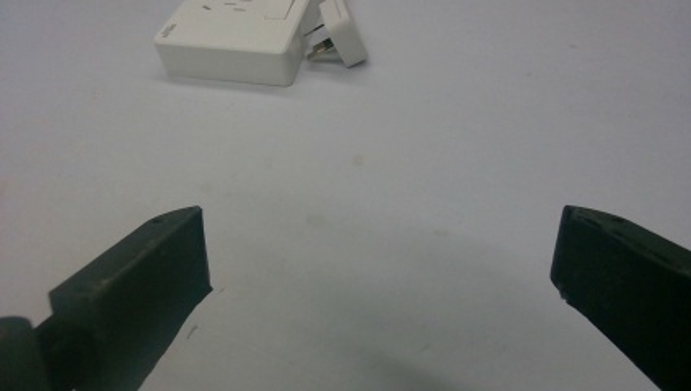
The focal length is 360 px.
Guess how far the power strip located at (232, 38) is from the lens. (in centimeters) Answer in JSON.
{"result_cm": 21.6}

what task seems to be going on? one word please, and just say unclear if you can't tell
unclear

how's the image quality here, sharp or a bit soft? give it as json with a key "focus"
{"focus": "a bit soft"}

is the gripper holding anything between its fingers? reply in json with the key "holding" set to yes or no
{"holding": "no"}

